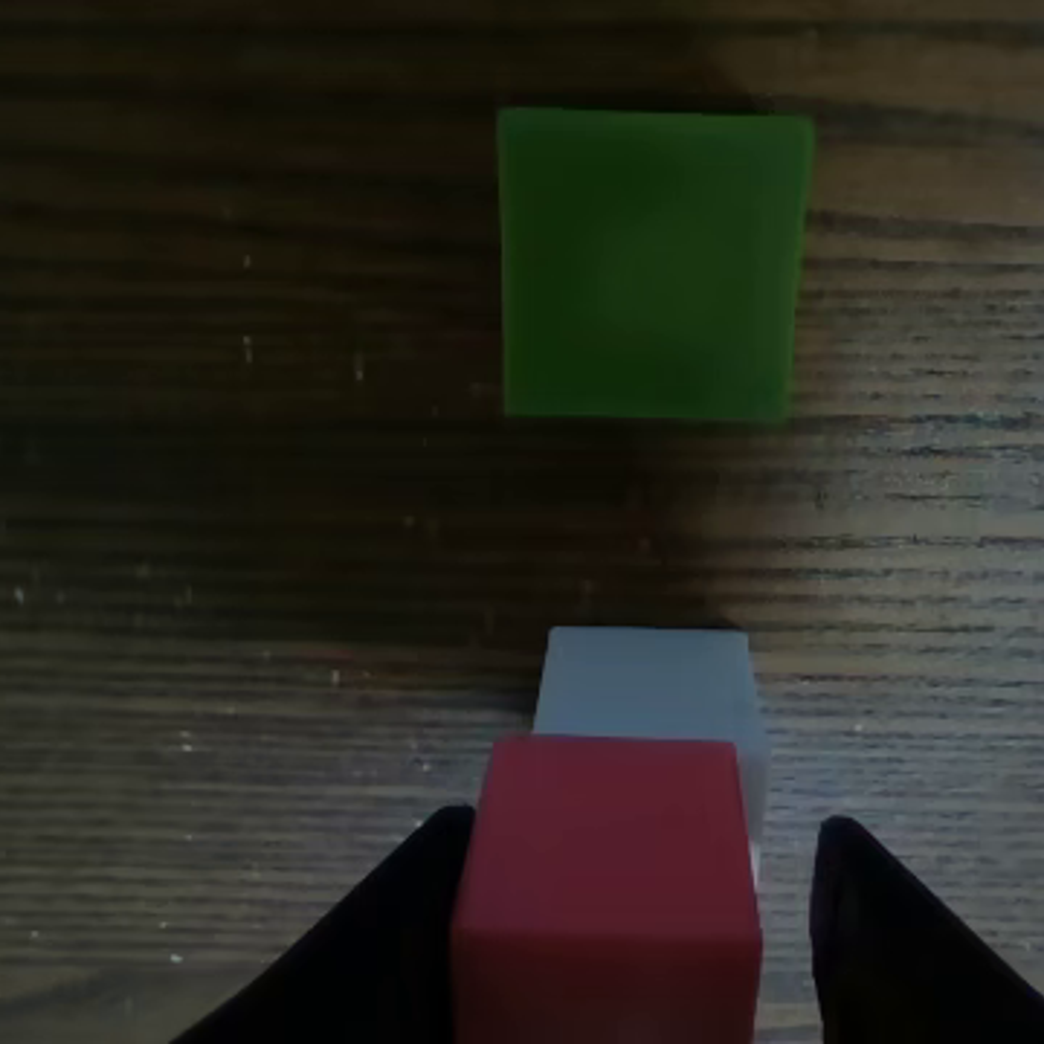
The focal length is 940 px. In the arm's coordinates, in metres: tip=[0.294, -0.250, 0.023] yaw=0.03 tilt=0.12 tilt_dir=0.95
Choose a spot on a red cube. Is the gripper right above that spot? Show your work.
Red cube: at (604, 883)
Spot straight below the gripper: (636, 871)
Error right in the image ~ -0.003 m
Error up in the image ~ 0.010 m
Image right, in the arm's axes = (cos(yaw), sin(yaw)) = (cos(0.03), sin(0.03)) = (1.000, 0.030)
Image up, in the arm's axes = (-sin(yaw), cos(yaw)) = (-0.030, 1.000)
Move = error right * image right + error up * image up = -0.003 * (1.000, 0.030) + 0.010 * (-0.030, 1.000) = (-0.003, 0.010) m
Goal = tip + move = (0.294, -0.250) + (-0.003, 0.010) = (0.291, -0.240) m
Length of the move = sqrt((-0.003)**2 + 0.010**2) = 0.010 m
Lined up (within 0.02 m)? 0.010 < 0.02, so yes
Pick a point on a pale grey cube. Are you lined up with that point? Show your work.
Pale grey cube: at (648, 691)
Spot straight below the gripper: (636, 871)
Error right in the image ~ 0.002 m
Error up in the image ~ 0.010 m
Image right, in the arm's axes = (cos(yaw), sin(yaw)) = (cos(0.03), sin(0.03)) = (1.000, 0.030)
Image up, in the arm's axes = (-sin(yaw), cos(yaw)) = (-0.030, 1.000)
Move = error right * image right + error up * image up = 0.002 * (1.000, 0.030) + 0.010 * (-0.030, 1.000) = (0.002, 0.010) m
Goal = tip + move = (0.294, -0.250) + (0.002, 0.010) = (0.296, -0.240) m
Length of the move = sqrt(0.002**2 + 0.010**2) = 0.010 m
Lined up (within 0.02 m)? 0.010 < 0.02, so yes
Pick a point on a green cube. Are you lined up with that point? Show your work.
Green cube: at (651, 265)
Spot straight below the gripper: (636, 871)
Error right in the image ~ 0.003 m
Error up in the image ~ 0.060 m
Image right, in the arm's axes = (cos(yaw), sin(yaw)) = (cos(0.03), sin(0.03)) = (1.000, 0.030)
Image up, in the arm's axes = (-sin(yaw), cos(yaw)) = (-0.030, 1.000)
Move = error right * image right + error up * image up = 0.003 * (1.000, 0.030) + 0.060 * (-0.030, 1.000) = (0.001, 0.060) m
Goal = tip + move = (0.294, -0.250) + (0.001, 0.060) = (0.295, -0.190) m
Length of the move = sqrt(0.001**2 + 0.060**2) = 0.060 m
Lined up (within 0.02 m)? 0.060 >= 0.02, so no
